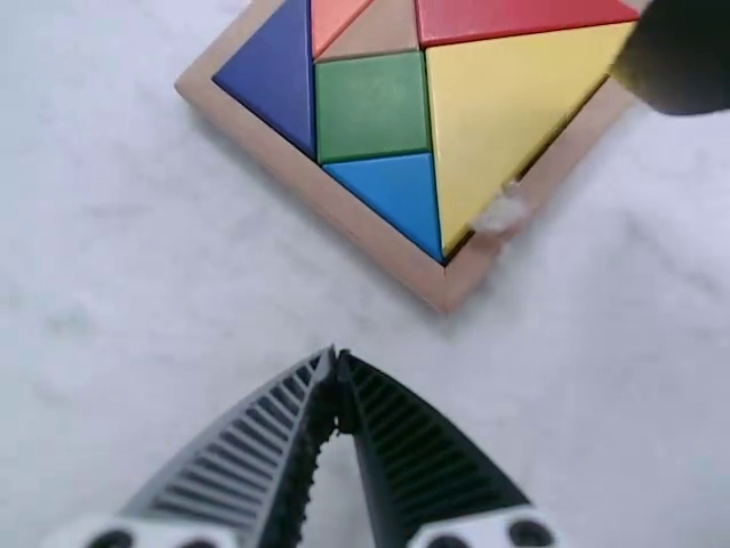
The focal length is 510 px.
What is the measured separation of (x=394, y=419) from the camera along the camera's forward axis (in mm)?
103

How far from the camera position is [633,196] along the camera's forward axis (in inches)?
5.93

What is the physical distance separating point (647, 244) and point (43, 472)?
0.200m

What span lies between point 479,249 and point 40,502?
161 mm

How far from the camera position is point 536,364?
14.5cm

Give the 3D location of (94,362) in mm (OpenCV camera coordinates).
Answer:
(-91, 30, 174)

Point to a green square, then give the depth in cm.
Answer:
(372, 104), 16.3 cm

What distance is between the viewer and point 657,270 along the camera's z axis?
145 mm

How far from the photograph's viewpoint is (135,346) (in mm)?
172

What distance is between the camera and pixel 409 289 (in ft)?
0.515

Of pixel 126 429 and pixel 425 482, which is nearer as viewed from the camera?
pixel 425 482

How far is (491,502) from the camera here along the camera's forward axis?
0.083 m

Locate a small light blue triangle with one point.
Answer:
(393, 188)

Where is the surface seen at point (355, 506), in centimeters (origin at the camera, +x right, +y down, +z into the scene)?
(-0.3, 6.6, 14.6)

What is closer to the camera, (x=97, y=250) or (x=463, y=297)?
(x=463, y=297)

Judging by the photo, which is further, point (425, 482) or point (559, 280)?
point (559, 280)

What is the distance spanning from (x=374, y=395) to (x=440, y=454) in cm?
2.2

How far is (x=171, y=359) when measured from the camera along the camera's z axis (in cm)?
16.8

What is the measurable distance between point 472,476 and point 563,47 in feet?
0.431

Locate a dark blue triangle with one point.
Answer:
(273, 69)
